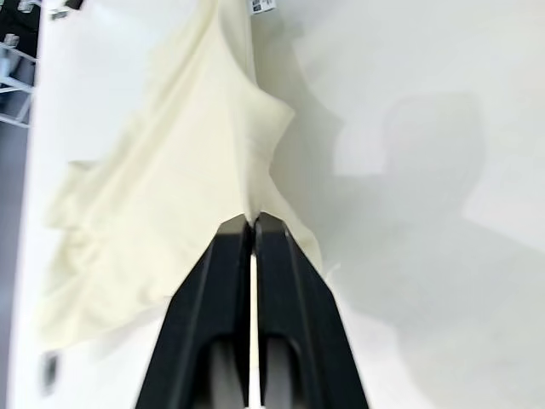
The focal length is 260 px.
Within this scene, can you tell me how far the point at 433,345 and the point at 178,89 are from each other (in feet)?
0.899

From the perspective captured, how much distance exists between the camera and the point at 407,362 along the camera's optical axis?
0.118 m

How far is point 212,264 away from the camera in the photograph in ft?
0.221

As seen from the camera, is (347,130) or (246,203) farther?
(347,130)

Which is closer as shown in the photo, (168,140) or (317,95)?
(317,95)

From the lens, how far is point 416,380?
0.115m

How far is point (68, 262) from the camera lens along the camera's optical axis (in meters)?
0.285

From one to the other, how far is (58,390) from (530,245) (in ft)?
1.434

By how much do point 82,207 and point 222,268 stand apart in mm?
304

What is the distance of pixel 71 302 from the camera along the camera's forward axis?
0.268 metres

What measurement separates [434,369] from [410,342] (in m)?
0.013

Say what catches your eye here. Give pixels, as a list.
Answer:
- fabric [251, 215]

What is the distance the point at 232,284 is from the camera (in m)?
0.063

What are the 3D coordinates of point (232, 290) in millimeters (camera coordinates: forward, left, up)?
(61, 10, -18)

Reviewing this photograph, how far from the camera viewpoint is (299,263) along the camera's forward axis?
6.7cm

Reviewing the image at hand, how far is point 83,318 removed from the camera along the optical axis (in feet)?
0.849

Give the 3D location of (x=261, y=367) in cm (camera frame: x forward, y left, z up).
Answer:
(6.2, 0.3, -3.6)

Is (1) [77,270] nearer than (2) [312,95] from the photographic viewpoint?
No
